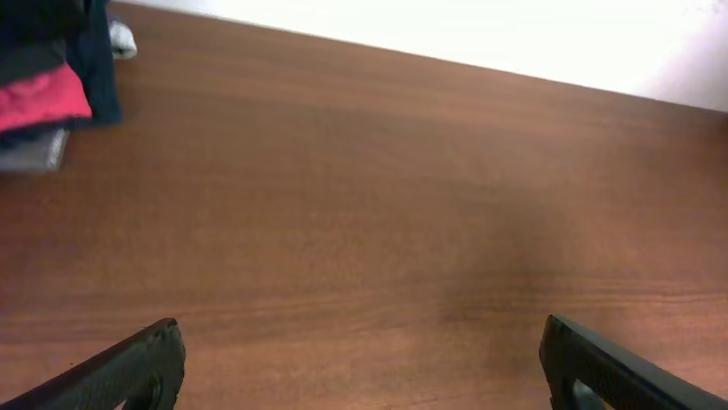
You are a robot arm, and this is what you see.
the red garment at 43,98 offset from the gripper tips along pointing direction:
232 millimetres
pre-approach fingertip alignment for the red garment at 43,98:
left by 260 millimetres, then up by 20 millimetres
